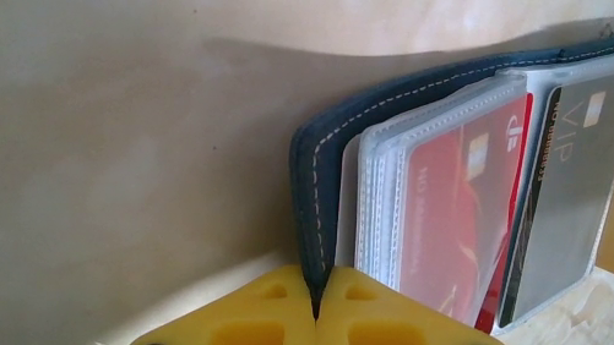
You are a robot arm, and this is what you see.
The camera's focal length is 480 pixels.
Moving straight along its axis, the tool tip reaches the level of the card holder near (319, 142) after 0.9 centimetres.
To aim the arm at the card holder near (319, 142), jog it 0.0 centimetres right and 2.9 centimetres up.
